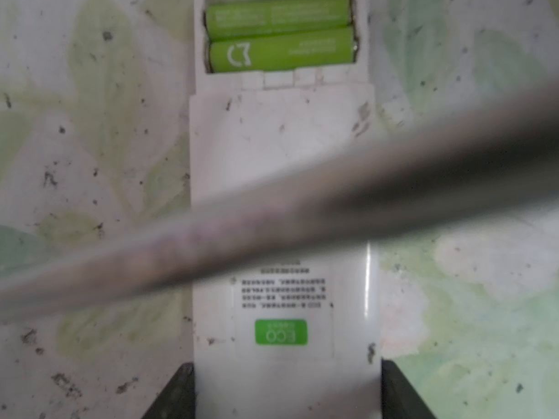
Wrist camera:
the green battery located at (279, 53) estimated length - 4.3 centimeters.
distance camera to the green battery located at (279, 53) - 9.0 centimeters.
